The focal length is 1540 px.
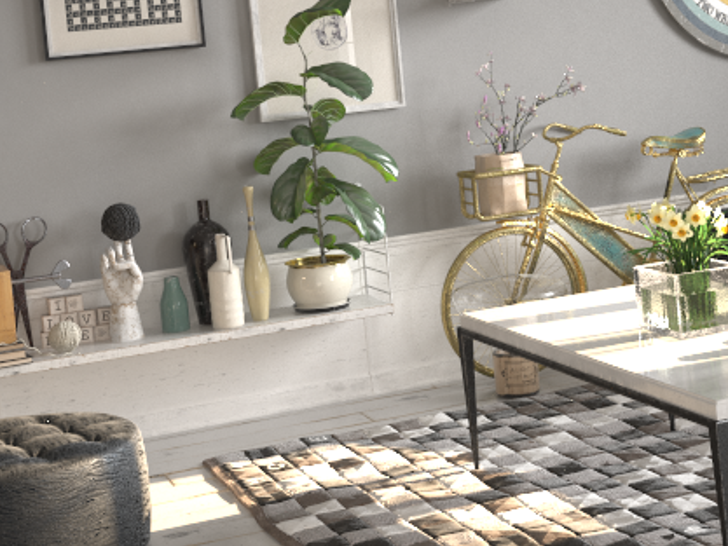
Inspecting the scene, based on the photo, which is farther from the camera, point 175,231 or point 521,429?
point 175,231

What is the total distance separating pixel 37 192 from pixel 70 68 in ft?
1.49

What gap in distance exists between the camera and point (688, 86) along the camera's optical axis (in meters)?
6.38

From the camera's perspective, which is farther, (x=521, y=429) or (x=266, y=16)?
(x=266, y=16)

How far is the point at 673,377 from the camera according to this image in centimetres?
367

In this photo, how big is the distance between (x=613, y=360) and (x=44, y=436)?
1616mm

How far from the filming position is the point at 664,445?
4862 millimetres

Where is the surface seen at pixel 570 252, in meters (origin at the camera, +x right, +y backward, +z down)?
(0.81, -6.08, -0.08)

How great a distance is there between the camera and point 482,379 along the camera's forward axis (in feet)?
20.0

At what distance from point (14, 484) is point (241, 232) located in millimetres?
1894

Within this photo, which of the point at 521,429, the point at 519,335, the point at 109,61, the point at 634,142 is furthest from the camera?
the point at 634,142

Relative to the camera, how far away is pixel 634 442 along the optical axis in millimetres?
4941

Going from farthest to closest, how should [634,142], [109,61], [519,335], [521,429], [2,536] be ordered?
[634,142]
[109,61]
[521,429]
[519,335]
[2,536]

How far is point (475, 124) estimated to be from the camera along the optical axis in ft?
19.9

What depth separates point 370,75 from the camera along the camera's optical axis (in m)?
5.89

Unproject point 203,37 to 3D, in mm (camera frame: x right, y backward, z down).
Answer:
(-589, -5642, -864)

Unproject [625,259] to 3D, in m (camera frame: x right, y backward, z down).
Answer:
(1.04, -6.15, -0.06)

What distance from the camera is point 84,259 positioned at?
18.5 feet

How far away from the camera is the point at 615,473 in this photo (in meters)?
4.65

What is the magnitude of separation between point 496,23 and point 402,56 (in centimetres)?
42

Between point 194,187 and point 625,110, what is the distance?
1.83 m

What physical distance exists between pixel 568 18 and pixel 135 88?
178 centimetres

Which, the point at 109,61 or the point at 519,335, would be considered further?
the point at 109,61
